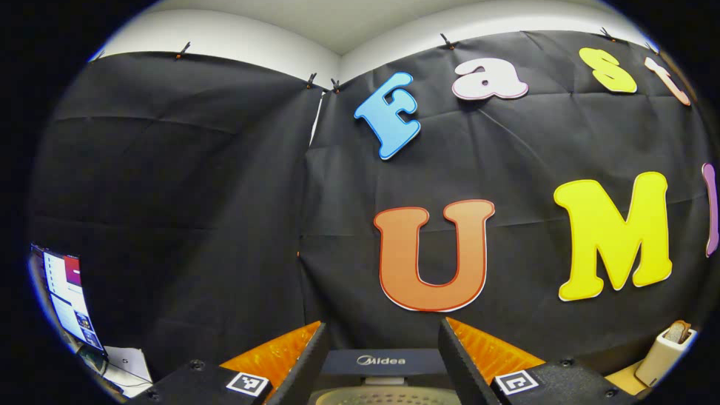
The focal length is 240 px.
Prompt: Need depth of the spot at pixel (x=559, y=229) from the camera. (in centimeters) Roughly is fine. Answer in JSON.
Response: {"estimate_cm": 34}

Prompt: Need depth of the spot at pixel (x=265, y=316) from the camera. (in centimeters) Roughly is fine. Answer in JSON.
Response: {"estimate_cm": 58}

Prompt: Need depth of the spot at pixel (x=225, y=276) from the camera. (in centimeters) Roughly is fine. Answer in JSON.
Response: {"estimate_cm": 57}

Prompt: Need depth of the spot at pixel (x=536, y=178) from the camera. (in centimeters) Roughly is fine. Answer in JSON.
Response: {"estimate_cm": 39}

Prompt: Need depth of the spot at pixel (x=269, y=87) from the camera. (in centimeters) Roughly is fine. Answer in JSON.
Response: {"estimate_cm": 79}

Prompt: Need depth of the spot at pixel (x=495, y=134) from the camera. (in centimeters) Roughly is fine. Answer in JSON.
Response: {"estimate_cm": 48}

